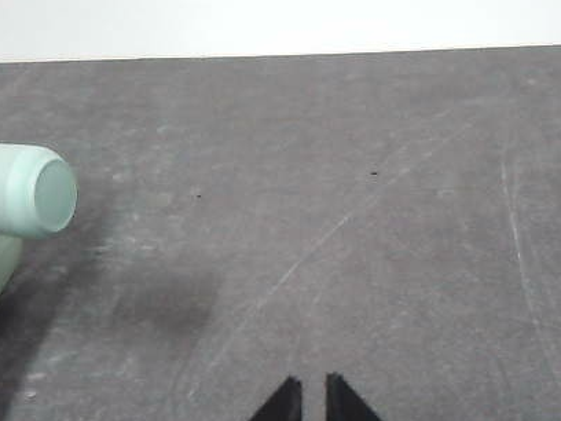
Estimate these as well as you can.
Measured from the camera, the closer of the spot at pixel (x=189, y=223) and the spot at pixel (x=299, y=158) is the spot at pixel (x=189, y=223).
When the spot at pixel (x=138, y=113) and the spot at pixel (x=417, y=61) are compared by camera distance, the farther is the spot at pixel (x=417, y=61).
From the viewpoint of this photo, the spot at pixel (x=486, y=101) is 56.7 cm away.
